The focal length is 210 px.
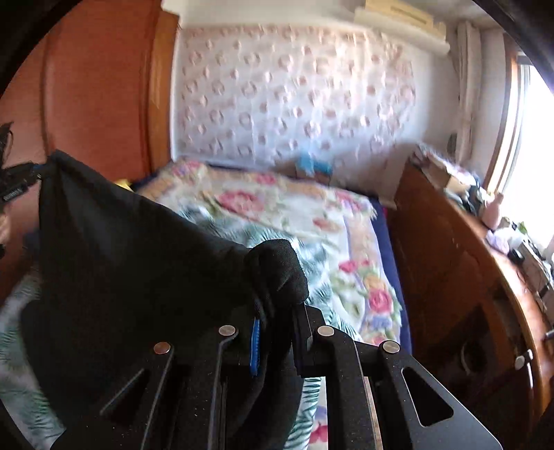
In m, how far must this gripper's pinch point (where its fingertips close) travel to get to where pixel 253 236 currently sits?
0.545

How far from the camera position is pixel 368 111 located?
1537 mm

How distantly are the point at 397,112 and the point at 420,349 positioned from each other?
6.209 feet

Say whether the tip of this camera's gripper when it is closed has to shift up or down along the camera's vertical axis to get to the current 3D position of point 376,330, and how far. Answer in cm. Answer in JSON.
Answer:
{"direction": "down", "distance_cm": 25.9}

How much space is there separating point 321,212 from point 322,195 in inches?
7.99

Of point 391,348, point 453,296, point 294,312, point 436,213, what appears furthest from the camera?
point 436,213

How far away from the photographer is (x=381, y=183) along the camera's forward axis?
74.02 inches

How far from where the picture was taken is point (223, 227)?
696 millimetres

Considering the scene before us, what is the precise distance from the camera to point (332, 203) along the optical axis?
1.210 meters

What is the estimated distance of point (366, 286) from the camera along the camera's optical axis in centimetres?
72.1

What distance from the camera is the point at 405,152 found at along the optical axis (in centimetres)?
166.2

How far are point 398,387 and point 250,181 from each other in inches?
52.12

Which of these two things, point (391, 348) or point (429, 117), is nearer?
point (391, 348)

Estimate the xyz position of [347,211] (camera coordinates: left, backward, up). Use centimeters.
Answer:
(-40.0, -116.1, 13.8)

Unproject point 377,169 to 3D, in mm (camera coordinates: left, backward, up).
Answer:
(-954, -1814, 634)

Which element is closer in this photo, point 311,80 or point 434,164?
point 434,164

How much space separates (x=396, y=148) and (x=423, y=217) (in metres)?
0.754

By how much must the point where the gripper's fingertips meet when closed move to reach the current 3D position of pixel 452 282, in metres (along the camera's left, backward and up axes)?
(-0.988, -0.759, -0.230)

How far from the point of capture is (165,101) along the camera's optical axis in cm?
162.0

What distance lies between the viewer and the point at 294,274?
10.3 cm

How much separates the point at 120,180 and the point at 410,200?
2.147m

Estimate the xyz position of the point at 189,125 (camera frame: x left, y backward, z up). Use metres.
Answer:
(0.916, -1.901, 1.156)

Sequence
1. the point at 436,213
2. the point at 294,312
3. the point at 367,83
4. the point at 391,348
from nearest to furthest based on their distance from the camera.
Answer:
the point at 391,348 < the point at 294,312 < the point at 436,213 < the point at 367,83

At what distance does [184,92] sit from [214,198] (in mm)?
1543

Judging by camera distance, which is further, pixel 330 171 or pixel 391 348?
pixel 330 171

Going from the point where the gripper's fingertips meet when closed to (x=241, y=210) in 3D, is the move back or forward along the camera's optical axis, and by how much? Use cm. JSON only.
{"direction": "forward", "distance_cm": 89.1}

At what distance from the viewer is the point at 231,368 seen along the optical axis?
0.061 meters
